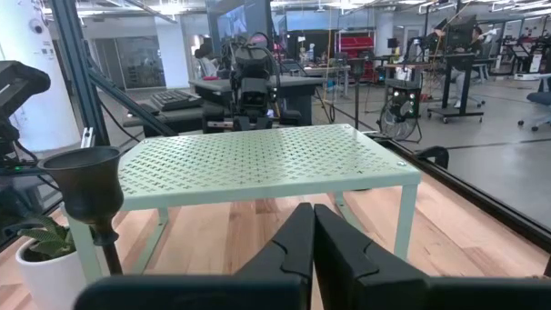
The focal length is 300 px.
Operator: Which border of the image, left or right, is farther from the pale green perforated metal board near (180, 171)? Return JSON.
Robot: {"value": "right"}
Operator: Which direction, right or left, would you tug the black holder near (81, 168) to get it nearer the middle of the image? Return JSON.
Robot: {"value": "right"}
